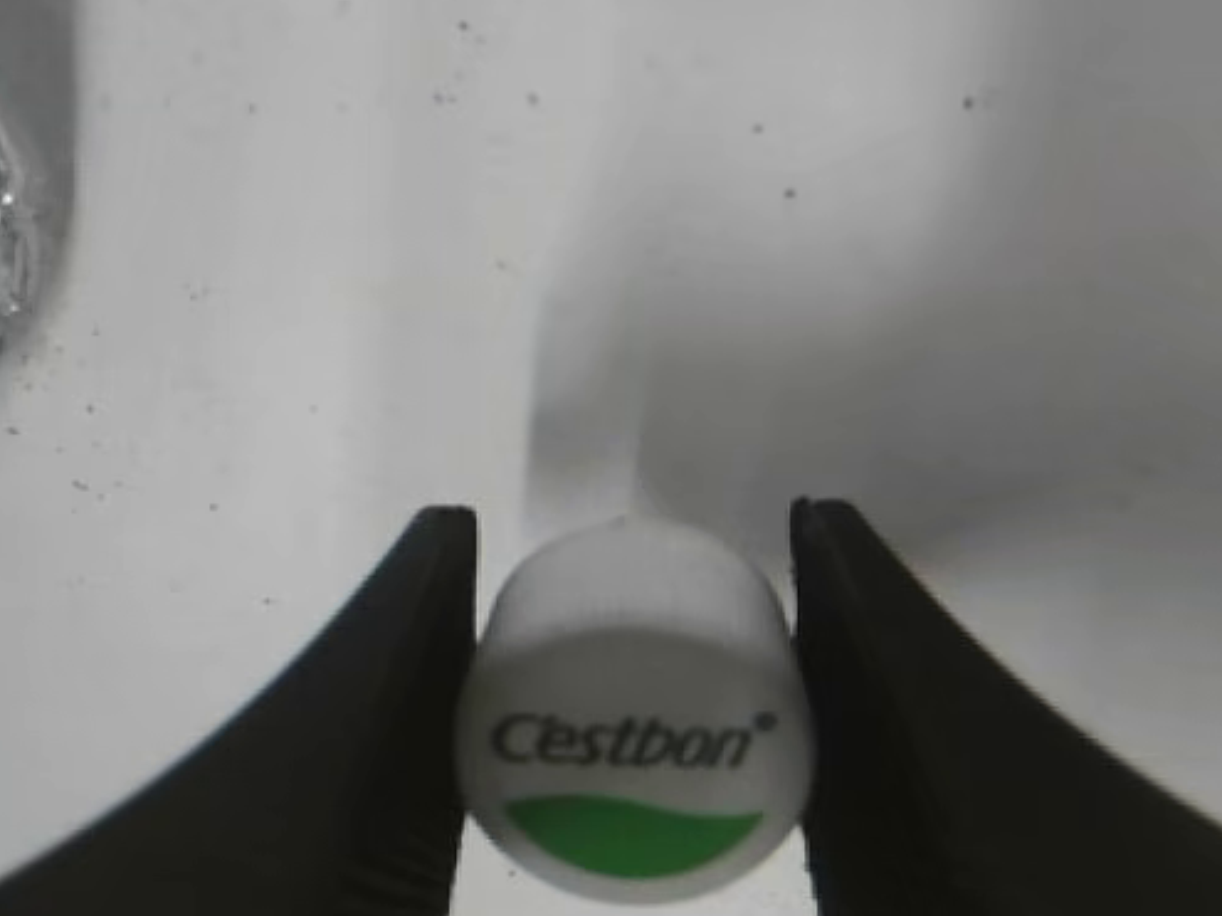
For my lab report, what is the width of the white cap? roughly 29 millimetres
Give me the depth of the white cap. roughly 98 millimetres
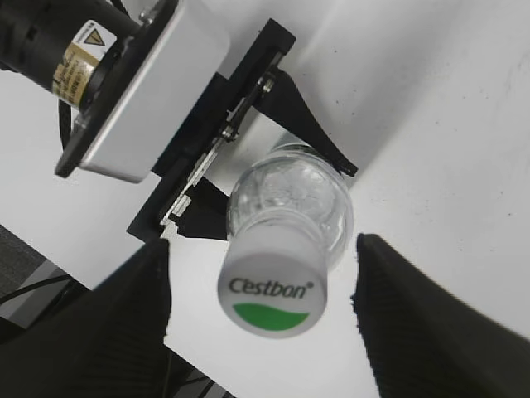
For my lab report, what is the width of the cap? roughly 30 millimetres
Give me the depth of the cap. roughly 113 millimetres
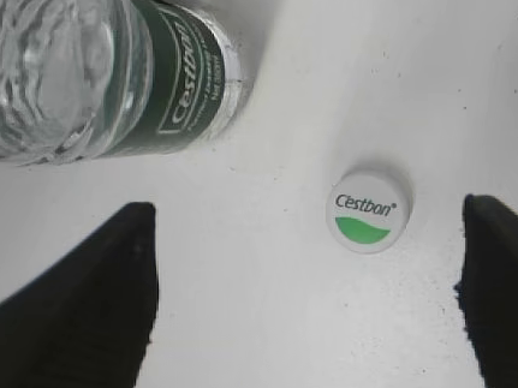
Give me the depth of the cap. roughly 227 millimetres
